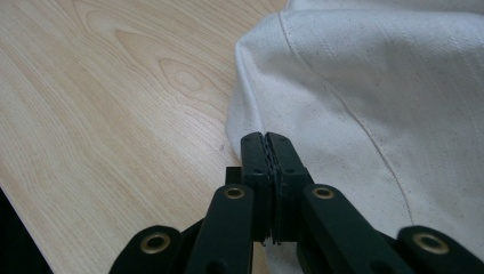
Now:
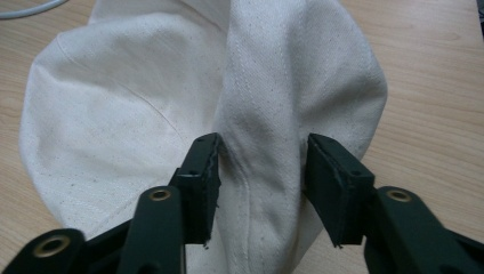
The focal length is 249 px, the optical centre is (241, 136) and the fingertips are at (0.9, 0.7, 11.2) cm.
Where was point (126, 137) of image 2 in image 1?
[334, 173]
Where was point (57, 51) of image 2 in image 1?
[278, 37]
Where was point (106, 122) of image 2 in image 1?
[316, 150]
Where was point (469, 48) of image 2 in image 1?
out of view
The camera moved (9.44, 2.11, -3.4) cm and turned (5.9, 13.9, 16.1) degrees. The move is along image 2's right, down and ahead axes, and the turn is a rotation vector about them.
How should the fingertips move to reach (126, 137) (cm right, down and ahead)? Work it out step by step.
In image 1: (334, 173)
Lens distortion: small
Without the rotation = (334, 173) rotated by (-5.9, -13.9, -16.1) degrees = (281, 178)
Disparity in x = 281 - 126 = 155 px
Pixels from centre = 281 - 241 = 40 px
Depth = (focal length * move right - pixels from centre * move ahead) / disparity = (249 * 9.44 - 40 * (-3.4)) / 155 = (2350.56 - (-136)) / 155 = 2486.56 / 155 = 16.0 cm
Right of the camera = (x - centre x) * depth / focal length = (126 - 241) * 16.0 / 249 = -7.4 cm
Down from the camera = (y - centre y) * depth / focal length = (137 - 136) * 16.0 / 249 = 0.1 cm
From the fingertips = (right, down, depth) - fingertips = (-7.4, 0.1, 16.0) - (0.9, 0.7, 11.2) = (-8.3, -0.6, 4.8) cm
Is that point where the fingertips would close? no
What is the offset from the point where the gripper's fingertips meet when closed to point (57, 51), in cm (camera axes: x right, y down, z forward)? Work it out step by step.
In image 1: (278, 37)
Lens distortion: small
Without the rotation = (278, 37) rotated by (-5.9, -13.9, -16.1) degrees = (193, 67)
Disparity in x = 193 - 57 = 136 px
Pixels from centre = 193 - 241 = -48 px
Depth = (focal length * move right - pixels from centre * move ahead) / disparity = (249 * 9.44 - (-48) * (-3.4)) / 136 = (2350.56 - 163.2) / 136 = 2187.36 / 136 = 16.1 cm
Right of the camera = (x - centre x) * depth / focal length = (57 - 241) * 16.1 / 249 = -11.9 cm
Down from the camera = (y - centre y) * depth / focal length = (51 - 136) * 16.1 / 249 = -5.5 cm
From the fingertips = (right, down, depth) - fingertips = (-11.9, -5.5, 16.1) - (0.9, 0.7, 11.2) = (-12.8, -6.2, 4.9) cm
Is that point where the fingertips would close? no
